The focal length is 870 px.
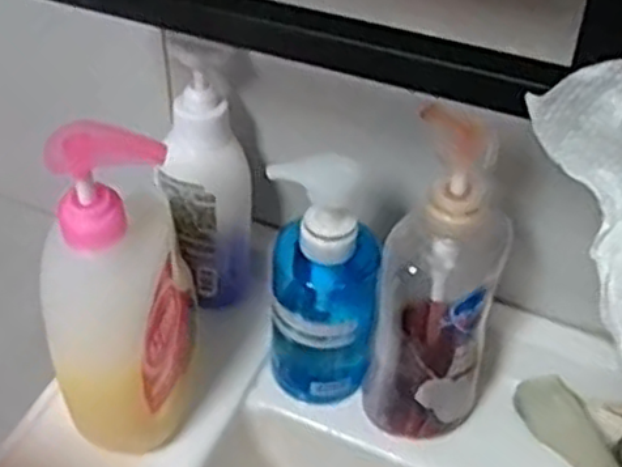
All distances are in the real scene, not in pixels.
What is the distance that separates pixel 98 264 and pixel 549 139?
0.790 feet

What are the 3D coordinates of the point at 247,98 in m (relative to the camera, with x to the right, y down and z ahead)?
(-0.045, -0.094, 0.607)

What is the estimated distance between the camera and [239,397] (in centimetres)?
61.4

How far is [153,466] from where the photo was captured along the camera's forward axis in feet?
1.870

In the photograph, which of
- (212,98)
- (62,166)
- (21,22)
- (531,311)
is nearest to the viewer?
(62,166)

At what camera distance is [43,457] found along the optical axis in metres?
0.562

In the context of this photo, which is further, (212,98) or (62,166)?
(212,98)

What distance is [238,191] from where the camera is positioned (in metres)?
0.605

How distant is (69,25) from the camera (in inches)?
33.19

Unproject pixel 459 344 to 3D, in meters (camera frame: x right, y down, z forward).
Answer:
(0.090, 0.068, 0.542)

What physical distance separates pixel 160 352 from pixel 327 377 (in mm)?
131

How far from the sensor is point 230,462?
0.613 m

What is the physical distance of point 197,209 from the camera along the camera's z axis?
59.6cm

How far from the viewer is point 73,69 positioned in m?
0.869

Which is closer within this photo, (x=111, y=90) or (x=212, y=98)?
(x=212, y=98)

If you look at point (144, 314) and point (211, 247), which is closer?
point (144, 314)

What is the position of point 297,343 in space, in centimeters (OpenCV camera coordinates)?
(-1.0, 7.5, 59.6)

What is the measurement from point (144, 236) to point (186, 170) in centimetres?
11.2

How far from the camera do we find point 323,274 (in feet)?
1.857

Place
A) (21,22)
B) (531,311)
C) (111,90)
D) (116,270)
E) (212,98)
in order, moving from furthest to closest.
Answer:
(111,90)
(21,22)
(531,311)
(212,98)
(116,270)

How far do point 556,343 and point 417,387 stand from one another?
12.1cm

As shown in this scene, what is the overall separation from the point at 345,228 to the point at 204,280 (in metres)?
0.146

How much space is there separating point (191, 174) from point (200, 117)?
0.041 m
